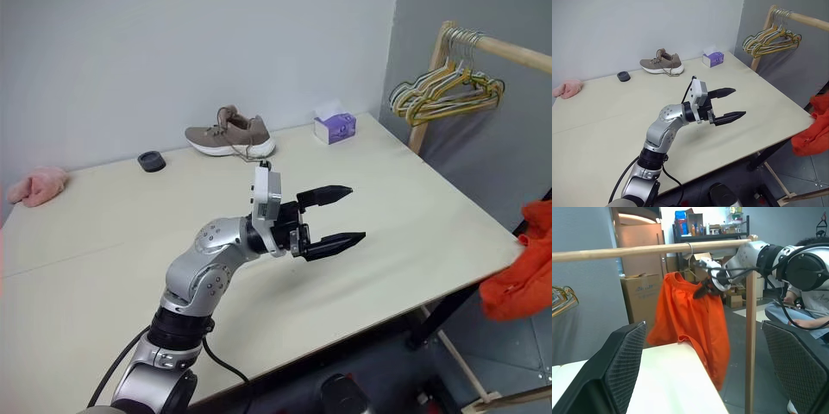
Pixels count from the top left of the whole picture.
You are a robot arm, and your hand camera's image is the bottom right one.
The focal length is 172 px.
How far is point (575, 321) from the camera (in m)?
0.73
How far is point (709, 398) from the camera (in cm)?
33.8
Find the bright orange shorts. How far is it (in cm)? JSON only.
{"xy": [690, 315], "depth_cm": 56.0}
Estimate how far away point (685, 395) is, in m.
0.35
